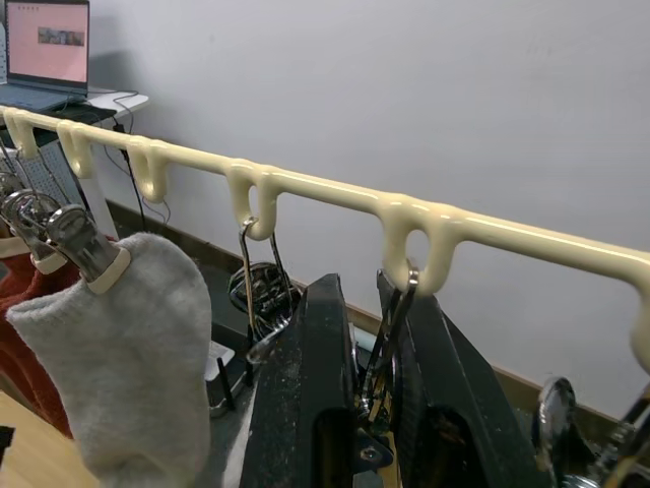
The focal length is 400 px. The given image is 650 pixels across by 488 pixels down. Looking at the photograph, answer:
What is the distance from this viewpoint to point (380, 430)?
0.071 m

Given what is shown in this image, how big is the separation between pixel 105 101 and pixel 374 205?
1.106m

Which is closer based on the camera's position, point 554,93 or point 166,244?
point 166,244

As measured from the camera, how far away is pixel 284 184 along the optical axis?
8.7 cm

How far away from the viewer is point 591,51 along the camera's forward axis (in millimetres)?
595

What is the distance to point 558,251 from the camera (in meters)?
0.063

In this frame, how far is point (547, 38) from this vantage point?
614 millimetres

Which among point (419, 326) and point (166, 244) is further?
point (166, 244)

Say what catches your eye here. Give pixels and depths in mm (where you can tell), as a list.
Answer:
- metal clip (391, 325)
- laptop (45, 41): 1001 mm

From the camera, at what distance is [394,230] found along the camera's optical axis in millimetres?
75

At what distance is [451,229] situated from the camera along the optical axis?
69mm

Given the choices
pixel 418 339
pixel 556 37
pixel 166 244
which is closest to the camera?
pixel 418 339

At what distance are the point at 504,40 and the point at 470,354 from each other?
72.6cm

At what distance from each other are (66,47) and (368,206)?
121.7 centimetres

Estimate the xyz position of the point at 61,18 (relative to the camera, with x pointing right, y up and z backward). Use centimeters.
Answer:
(-66.2, 55.7, -97.5)

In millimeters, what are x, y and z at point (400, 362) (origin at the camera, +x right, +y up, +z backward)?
(14, -22, -72)

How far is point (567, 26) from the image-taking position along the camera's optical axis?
0.597 metres

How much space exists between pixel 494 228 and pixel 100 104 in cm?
111.0
